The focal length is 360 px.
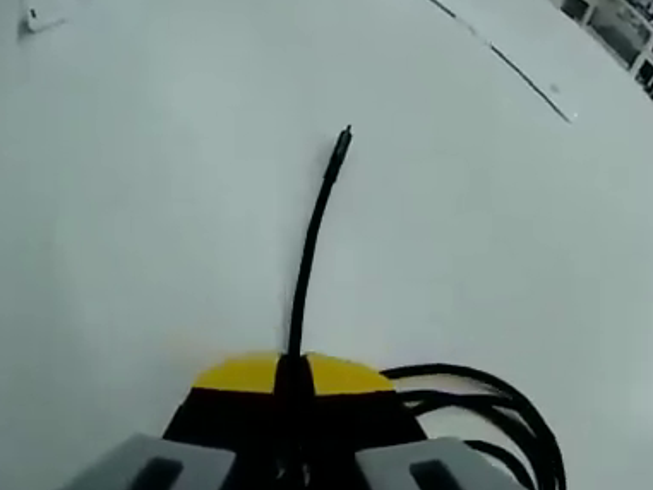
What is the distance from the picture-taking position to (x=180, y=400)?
11.4 cm

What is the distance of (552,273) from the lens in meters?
0.189

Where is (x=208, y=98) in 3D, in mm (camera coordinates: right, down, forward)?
(-65, -81, 182)

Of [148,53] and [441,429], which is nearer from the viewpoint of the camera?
[441,429]

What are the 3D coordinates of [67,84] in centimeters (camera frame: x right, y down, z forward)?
(-15.6, -9.3, 16.2)

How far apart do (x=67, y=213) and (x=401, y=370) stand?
157 mm

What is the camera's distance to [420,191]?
0.189m

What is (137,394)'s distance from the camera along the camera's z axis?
110 mm

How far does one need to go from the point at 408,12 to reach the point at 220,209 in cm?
30.0

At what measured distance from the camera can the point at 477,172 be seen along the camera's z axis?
210mm

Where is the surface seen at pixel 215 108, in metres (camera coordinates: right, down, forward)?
(-0.060, -0.073, 0.180)

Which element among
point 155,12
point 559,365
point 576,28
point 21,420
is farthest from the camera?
point 576,28

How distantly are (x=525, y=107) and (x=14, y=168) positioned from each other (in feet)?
1.242

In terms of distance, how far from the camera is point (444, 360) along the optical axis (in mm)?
148

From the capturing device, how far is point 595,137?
297 millimetres

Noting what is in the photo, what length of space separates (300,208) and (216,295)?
5.6cm

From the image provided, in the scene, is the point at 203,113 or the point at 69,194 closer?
the point at 69,194

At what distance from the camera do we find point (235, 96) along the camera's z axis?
188 millimetres

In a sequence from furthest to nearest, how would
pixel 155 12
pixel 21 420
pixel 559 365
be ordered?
pixel 155 12
pixel 559 365
pixel 21 420

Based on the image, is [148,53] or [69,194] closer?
[69,194]

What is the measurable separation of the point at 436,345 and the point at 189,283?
106 millimetres

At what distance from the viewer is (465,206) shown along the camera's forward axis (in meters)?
0.193
